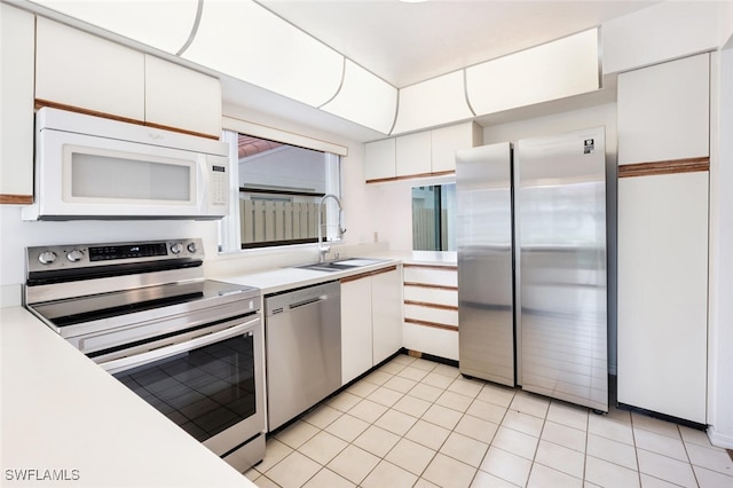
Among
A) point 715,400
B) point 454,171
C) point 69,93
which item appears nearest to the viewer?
point 69,93

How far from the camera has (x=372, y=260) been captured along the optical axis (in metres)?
3.08

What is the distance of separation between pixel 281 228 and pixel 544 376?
2.28 m

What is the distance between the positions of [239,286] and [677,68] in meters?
2.77

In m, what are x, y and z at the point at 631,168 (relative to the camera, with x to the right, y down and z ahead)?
(1.64, -0.46, 2.06)

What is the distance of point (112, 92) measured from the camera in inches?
61.7

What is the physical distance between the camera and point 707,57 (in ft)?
6.06

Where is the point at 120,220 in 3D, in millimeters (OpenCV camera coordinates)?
(-1255, -120, 1707)

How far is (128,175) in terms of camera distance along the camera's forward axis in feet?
5.04

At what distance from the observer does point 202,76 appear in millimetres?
1883

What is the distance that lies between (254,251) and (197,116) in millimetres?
1025

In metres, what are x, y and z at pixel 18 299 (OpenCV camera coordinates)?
(-1.51, 0.24, 1.45)

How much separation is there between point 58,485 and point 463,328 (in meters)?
2.53

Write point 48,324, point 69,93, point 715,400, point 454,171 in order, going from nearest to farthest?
point 48,324 < point 69,93 < point 715,400 < point 454,171

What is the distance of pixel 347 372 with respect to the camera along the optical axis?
2.45m

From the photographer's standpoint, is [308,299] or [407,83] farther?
[407,83]

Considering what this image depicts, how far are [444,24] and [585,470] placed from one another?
262 centimetres

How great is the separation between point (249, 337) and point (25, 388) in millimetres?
1068

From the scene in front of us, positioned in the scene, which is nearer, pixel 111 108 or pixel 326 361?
pixel 111 108

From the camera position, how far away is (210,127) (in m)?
1.93

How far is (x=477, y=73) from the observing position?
8.77 feet

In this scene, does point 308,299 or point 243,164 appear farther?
point 243,164

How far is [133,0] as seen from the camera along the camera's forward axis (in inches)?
58.7
